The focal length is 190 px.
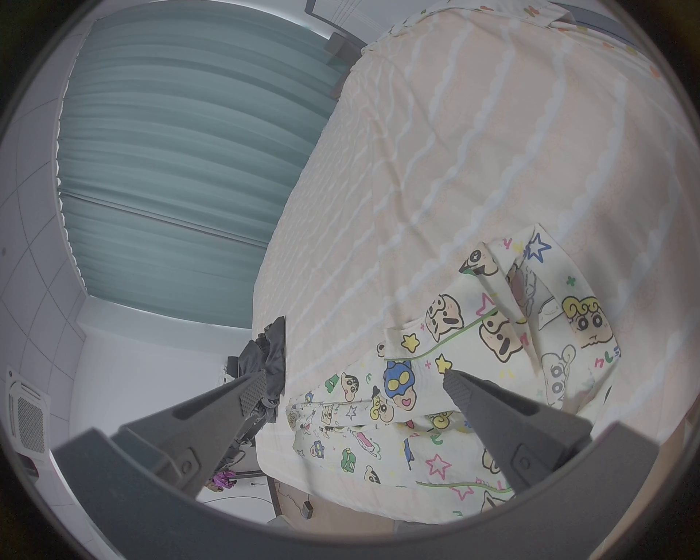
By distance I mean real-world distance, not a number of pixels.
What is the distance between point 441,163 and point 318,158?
776mm

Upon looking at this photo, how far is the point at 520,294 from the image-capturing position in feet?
0.429

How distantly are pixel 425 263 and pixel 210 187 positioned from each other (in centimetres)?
171.4

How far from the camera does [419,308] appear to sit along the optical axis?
0.229m

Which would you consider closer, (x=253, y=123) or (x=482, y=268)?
(x=482, y=268)

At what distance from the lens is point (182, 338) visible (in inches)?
77.11

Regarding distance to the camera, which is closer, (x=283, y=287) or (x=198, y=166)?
(x=283, y=287)

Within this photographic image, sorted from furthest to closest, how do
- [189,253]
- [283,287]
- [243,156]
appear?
[189,253], [243,156], [283,287]

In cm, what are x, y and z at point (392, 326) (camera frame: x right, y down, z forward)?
(6.0, 6.4, 25.5)

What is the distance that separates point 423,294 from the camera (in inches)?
8.92

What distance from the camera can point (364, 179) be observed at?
1.306 feet

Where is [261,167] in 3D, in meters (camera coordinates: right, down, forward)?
(-0.679, -0.866, 1.242)

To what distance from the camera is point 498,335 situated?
11.7 centimetres

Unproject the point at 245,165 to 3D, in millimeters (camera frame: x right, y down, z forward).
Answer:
(-787, -874, 1189)

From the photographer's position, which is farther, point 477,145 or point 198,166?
point 198,166

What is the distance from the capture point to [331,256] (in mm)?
455

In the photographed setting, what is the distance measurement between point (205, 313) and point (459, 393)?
2.960 meters

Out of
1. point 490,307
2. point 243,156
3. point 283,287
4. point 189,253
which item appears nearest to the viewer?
point 490,307

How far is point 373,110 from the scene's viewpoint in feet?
1.201

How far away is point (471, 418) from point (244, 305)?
8.862 feet

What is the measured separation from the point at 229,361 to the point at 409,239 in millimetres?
2855

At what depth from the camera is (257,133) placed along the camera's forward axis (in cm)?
105.0

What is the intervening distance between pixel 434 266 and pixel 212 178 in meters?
1.693
